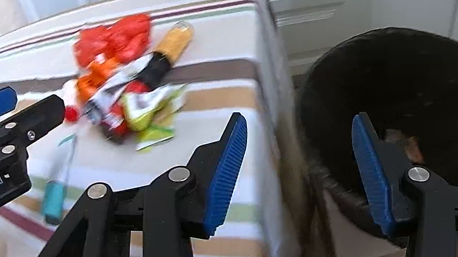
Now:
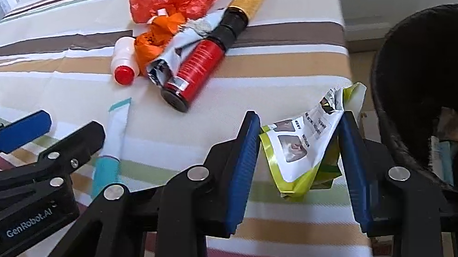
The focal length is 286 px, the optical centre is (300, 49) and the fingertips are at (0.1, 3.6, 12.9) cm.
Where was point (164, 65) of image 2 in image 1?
[98, 105]
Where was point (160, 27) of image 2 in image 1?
[96, 71]
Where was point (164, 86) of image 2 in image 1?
[100, 122]
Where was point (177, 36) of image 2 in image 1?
[110, 79]
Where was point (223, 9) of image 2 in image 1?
[151, 53]
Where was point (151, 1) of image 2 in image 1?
[89, 48]
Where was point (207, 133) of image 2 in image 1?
[136, 161]
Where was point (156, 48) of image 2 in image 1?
[94, 90]
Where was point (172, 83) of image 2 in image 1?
[106, 121]
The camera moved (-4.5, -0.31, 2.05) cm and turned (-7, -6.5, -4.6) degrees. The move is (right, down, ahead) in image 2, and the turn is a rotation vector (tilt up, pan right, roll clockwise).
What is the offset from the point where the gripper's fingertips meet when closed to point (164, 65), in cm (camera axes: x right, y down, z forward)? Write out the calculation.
Match in image 1: (98, 105)
Lens distortion: too large to triangulate
Depth by eye ≈ 16.7 cm
Right of the camera ≈ -8.6 cm
Down from the camera ≈ 1.0 cm
From the fingertips = (right, down, depth) − fingertips = (-8.6, 1.0, 16.7) − (0.1, 3.6, 12.9) = (-8.7, -2.6, 3.8) cm
Between the fingers? no
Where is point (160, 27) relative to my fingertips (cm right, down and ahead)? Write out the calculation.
Match in image 1: (96, 71)
Lens distortion: too large to triangulate
Depth by eye ≈ 19.8 cm
Right of the camera ≈ -10.6 cm
Down from the camera ≈ -1.7 cm
From the fingertips = (right, down, depth) − fingertips = (-10.6, -1.7, 19.8) − (0.1, 3.6, 12.9) = (-10.7, -5.3, 6.9) cm
Between the fingers? no
